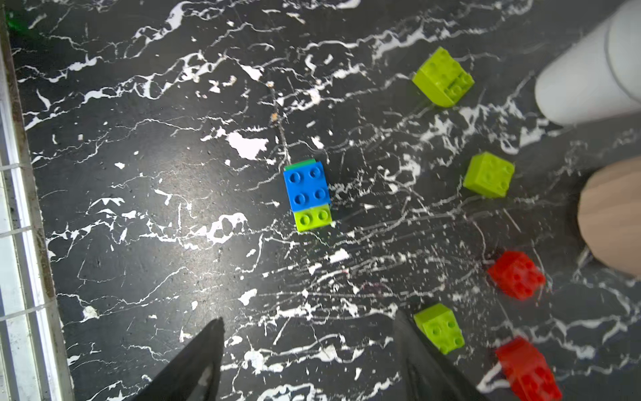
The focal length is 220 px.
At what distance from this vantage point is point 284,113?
23.6 centimetres

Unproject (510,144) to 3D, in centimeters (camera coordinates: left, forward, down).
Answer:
(-21.8, 24.5, -6.0)

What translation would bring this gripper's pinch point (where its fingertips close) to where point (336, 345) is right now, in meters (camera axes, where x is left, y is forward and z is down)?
(-0.025, 0.133, 0.084)

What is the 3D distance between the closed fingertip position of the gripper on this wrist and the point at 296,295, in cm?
13.9

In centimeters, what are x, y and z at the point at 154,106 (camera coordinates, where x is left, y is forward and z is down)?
(16.2, 23.1, -9.3)

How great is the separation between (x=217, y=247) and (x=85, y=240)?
130 mm

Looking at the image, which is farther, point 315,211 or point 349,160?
point 349,160

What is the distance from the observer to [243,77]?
236 mm

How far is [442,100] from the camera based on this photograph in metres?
0.23

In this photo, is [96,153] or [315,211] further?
[96,153]

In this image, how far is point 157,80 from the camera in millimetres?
233

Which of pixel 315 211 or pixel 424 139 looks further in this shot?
pixel 424 139

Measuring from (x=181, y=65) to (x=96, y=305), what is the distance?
24.1 cm

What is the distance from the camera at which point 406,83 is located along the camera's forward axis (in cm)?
24.3

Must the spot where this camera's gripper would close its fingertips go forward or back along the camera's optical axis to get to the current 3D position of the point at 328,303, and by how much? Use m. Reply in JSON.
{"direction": "forward", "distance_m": 0.134}

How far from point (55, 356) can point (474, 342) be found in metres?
0.42

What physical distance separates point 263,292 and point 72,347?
19.2 centimetres

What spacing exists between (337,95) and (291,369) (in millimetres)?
267

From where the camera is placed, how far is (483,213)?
0.788 ft

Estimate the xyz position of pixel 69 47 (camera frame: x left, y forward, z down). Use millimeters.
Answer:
(249, 231, -150)

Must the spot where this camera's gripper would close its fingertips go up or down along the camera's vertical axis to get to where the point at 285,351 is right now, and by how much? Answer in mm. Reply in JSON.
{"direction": "down", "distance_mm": 88}

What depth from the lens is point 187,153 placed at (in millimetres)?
231

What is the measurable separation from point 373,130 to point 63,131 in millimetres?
318

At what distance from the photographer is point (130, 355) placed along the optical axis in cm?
22.1

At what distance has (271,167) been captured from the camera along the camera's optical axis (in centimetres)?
23.3
